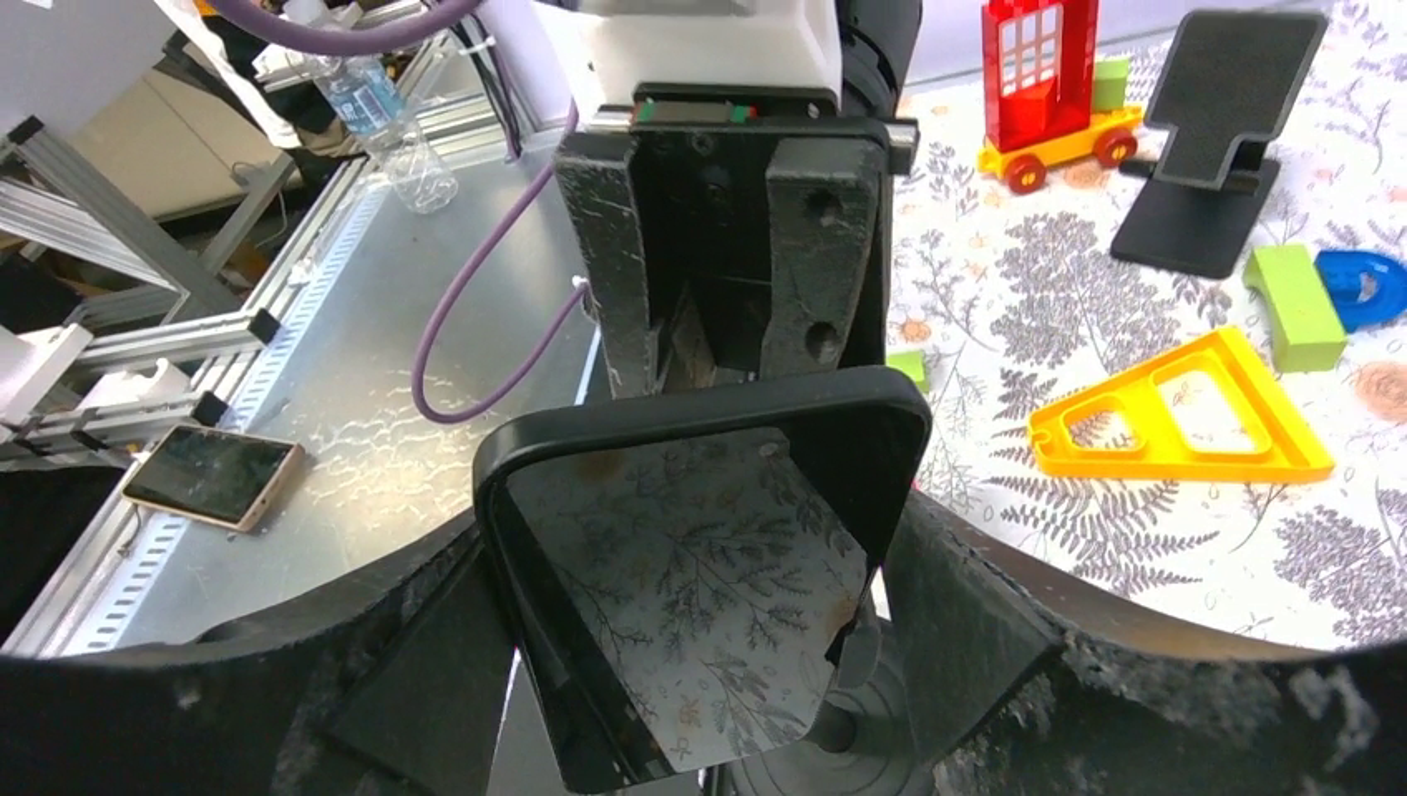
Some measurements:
Query: I need the width of the green block at [1281, 274]. Answer in m. Roughly is fine.
Result: Roughly 0.03 m.
Query: What's the range from the camera to the phone at [213, 473]? Answer in m. Roughly is fine.
Result: Roughly 0.59 m.
